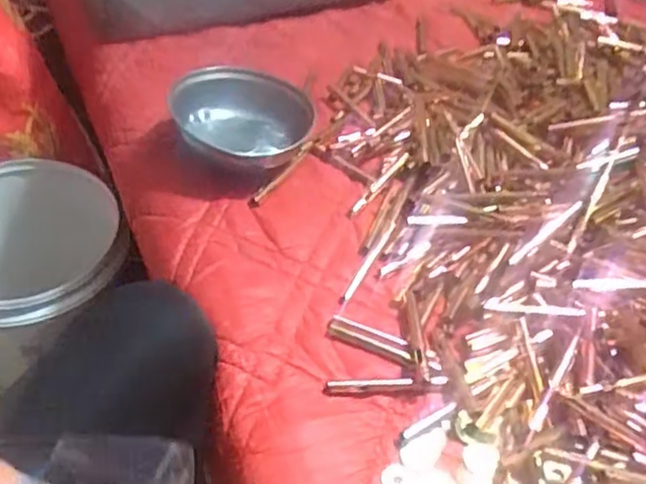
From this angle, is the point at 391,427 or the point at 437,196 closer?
the point at 391,427

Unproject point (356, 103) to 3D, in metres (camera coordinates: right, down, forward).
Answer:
(0.033, -0.152, 0.739)

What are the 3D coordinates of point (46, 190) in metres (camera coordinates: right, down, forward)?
(-0.422, -0.078, 0.935)

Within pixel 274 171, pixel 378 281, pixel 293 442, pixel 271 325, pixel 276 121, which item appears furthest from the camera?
pixel 276 121

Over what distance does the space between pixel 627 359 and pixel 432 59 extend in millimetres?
436

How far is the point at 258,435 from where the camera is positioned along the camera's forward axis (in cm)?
43.3

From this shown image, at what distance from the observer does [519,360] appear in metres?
0.502

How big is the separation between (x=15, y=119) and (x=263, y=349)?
649 mm

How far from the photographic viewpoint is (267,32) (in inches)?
35.19

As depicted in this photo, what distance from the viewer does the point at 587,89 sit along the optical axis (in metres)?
0.760

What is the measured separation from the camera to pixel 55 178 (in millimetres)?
920

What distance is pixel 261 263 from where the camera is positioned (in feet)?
1.812

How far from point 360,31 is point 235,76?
9.37 inches

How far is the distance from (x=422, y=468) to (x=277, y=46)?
65.9 cm

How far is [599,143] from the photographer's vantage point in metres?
0.658

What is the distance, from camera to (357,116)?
715mm

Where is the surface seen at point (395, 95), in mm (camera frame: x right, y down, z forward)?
(79, -165, 763)

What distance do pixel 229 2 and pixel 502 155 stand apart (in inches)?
16.50

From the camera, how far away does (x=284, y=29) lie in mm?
896

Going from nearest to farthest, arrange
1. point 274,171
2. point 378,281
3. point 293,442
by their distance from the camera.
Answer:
point 293,442
point 378,281
point 274,171

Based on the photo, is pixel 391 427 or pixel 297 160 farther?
pixel 297 160

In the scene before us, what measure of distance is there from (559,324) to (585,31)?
46.7cm

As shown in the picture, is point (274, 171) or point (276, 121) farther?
point (276, 121)
